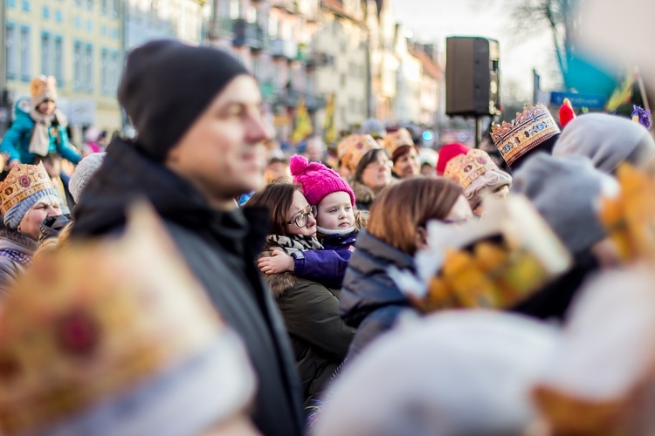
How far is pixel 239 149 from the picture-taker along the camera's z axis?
257 cm

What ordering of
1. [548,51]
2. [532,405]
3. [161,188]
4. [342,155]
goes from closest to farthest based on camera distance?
1. [532,405]
2. [161,188]
3. [342,155]
4. [548,51]

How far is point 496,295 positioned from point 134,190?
0.88m

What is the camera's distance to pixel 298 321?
5250mm

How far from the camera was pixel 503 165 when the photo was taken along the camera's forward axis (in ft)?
31.2

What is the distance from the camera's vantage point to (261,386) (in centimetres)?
248

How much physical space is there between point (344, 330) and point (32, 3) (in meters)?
38.7

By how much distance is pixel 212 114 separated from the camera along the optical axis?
2.58m

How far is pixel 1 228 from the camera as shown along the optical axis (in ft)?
20.2

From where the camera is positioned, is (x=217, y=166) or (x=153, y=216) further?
(x=217, y=166)

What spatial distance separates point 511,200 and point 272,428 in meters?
0.75

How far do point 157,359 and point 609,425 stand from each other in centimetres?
75

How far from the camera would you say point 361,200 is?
28.5ft

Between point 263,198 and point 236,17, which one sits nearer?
point 263,198

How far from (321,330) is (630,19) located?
332 cm

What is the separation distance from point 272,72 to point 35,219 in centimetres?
7118

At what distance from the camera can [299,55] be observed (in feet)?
259

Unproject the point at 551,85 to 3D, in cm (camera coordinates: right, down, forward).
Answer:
(731, -432, 3628)

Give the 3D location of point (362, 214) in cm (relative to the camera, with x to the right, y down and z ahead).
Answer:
(21, -2, 649)

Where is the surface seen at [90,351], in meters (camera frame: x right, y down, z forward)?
(-0.38, 0.21, 1.77)

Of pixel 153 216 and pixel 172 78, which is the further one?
pixel 172 78

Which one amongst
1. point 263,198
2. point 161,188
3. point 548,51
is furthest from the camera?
point 548,51

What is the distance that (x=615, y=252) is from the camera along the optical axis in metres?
2.03
